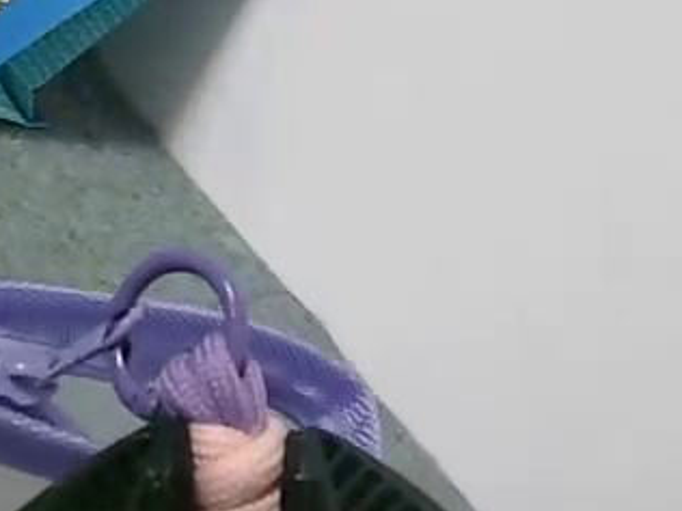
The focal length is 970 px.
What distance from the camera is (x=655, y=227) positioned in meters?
0.472

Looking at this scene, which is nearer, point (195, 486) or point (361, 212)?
point (195, 486)

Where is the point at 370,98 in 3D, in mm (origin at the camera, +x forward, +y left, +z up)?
(560, -17, 91)

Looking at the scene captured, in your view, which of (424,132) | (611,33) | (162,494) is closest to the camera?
(162,494)

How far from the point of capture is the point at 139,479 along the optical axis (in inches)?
4.44

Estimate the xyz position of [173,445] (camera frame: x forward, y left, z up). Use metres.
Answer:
(0.121, 0.021, -0.024)

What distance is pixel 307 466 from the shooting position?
11.6cm

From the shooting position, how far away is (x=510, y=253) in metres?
0.517

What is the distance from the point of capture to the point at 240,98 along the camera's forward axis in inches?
24.30

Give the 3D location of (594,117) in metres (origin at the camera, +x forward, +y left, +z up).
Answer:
(0.484, -0.125, 0.068)

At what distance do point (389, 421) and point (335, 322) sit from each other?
70 millimetres

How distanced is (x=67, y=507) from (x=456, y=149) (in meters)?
0.444

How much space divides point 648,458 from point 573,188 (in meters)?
0.138

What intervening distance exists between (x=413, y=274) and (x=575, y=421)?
0.119 meters

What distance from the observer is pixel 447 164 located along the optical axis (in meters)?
0.535

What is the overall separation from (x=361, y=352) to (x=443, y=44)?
0.605 ft

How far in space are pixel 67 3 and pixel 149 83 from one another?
126 mm

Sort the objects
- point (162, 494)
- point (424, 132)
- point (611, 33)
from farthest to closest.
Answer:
point (424, 132), point (611, 33), point (162, 494)

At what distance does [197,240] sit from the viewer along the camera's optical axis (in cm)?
59.2

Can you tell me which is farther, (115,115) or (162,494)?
(115,115)

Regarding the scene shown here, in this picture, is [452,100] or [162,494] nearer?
[162,494]

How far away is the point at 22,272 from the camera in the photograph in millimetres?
489

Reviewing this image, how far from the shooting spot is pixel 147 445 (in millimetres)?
121
